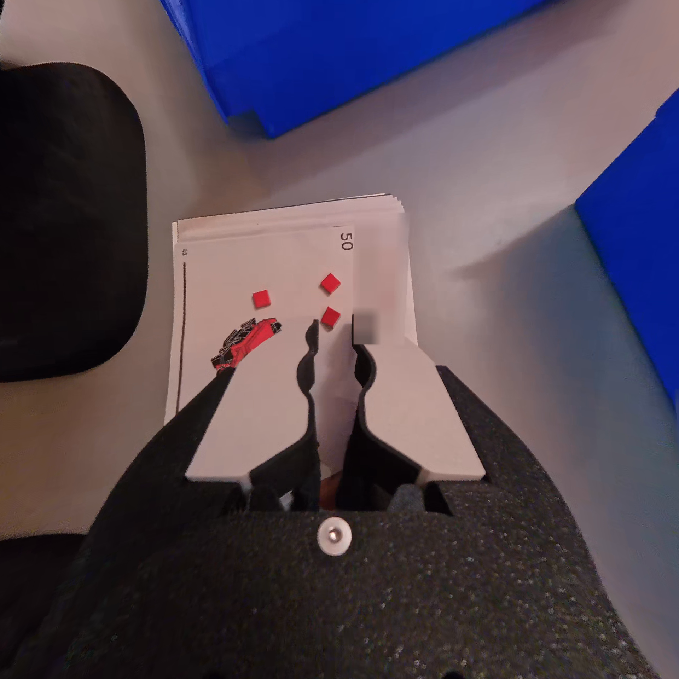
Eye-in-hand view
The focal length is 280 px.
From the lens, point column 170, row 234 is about 16.6 cm away.
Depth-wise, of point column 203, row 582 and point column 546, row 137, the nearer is point column 203, row 582.
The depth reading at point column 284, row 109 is 15.3 cm.
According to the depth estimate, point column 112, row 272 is 15.0 cm from the camera.
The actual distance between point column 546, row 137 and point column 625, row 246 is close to 7.9 cm.
